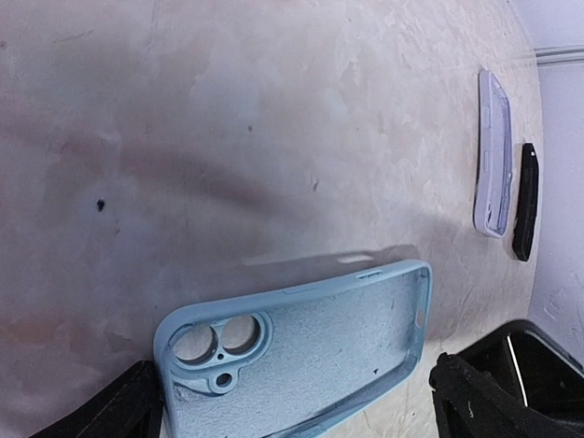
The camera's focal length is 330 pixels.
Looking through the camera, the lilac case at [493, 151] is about 26.0 centimeters away.
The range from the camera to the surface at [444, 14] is 20.9 centimeters.
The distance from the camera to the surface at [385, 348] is 17.4 centimeters.
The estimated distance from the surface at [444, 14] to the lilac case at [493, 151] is 13.0 centimeters.
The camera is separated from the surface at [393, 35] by 16.6 centimeters.
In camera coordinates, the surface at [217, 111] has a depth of 10.6 centimeters.
